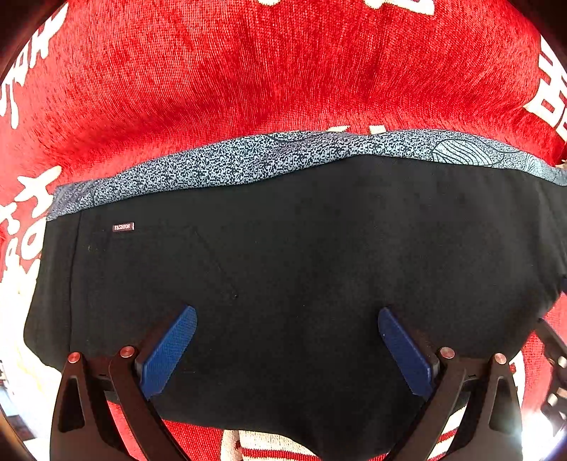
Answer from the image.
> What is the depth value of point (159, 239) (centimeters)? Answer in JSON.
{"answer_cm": 18}
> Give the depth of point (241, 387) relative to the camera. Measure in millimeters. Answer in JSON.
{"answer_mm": 128}
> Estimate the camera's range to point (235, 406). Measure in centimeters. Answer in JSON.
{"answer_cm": 12}
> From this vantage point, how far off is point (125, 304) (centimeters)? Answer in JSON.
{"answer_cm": 17}
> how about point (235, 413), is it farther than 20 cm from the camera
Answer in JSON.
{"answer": false}
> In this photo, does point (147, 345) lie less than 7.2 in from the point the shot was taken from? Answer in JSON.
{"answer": true}
